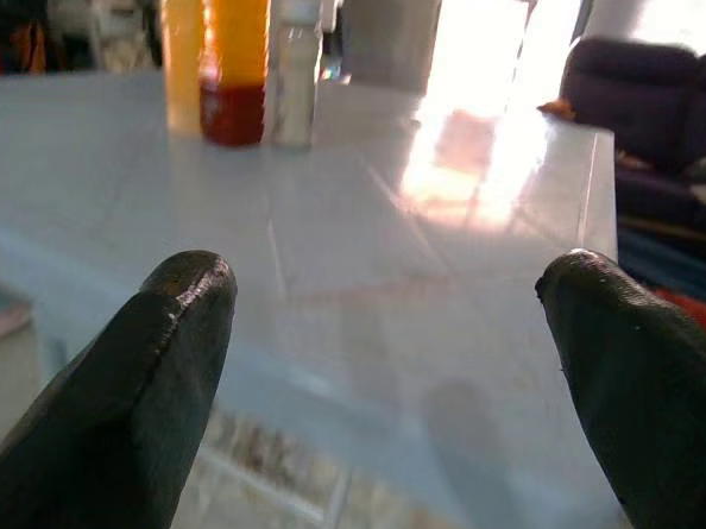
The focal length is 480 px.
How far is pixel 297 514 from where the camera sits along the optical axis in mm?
957

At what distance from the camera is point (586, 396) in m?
0.09

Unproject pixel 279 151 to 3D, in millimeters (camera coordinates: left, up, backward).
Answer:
(71, 110, -465)

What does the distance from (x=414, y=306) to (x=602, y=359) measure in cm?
16.4

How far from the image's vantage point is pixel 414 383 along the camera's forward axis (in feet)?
0.64

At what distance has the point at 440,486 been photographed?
0.17 meters

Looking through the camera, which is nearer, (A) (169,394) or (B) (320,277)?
(A) (169,394)

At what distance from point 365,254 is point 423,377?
0.350 feet

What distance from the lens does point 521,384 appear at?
0.20 meters

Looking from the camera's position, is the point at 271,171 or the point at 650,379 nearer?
the point at 650,379

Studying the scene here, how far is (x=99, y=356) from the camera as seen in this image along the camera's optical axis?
63 mm

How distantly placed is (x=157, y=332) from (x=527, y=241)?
0.977 ft

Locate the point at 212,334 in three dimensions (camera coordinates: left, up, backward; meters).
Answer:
(0.025, -0.012, -0.086)

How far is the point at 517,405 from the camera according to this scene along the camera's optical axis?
7.54 inches

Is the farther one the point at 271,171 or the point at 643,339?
the point at 271,171

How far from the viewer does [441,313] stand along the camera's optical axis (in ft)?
0.79
